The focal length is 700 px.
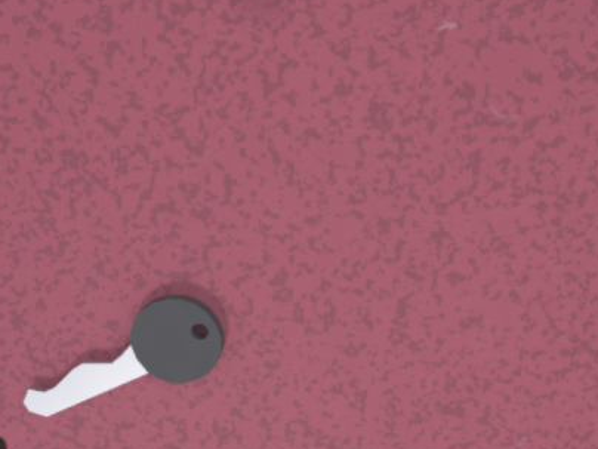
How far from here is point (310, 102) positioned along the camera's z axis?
149mm

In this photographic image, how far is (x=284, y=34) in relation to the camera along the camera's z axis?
0.146 meters

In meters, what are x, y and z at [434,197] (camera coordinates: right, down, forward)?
(0.030, -0.006, 0.151)

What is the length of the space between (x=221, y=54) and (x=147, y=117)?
2.1cm

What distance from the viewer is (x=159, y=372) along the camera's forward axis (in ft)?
0.541

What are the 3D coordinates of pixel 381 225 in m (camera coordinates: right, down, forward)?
(0.018, 0.000, 0.154)

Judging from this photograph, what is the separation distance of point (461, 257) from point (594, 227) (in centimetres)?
3.0

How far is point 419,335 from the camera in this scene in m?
0.159

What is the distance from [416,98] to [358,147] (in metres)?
0.016

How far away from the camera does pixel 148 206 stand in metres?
0.159

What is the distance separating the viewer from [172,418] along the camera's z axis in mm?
171

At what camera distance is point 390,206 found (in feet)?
0.500

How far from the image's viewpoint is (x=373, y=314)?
6.25 inches
